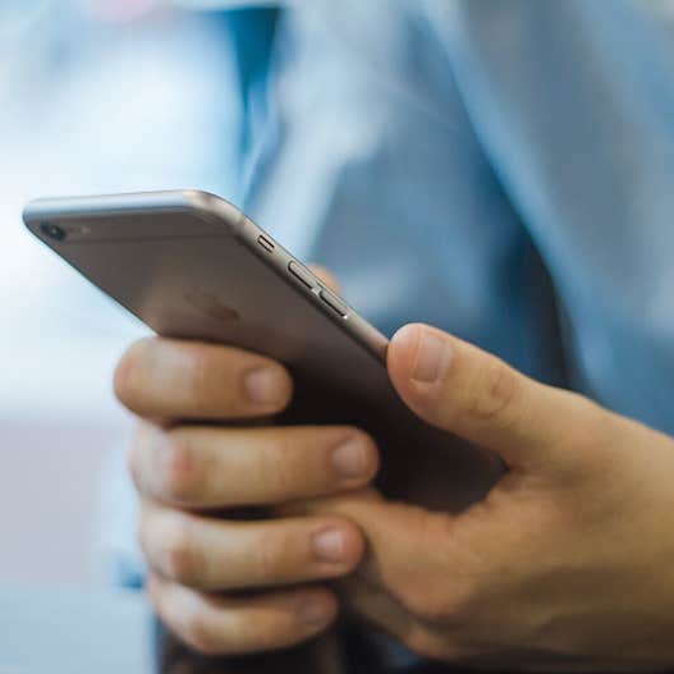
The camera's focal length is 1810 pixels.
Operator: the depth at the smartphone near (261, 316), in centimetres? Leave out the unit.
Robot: 39.1
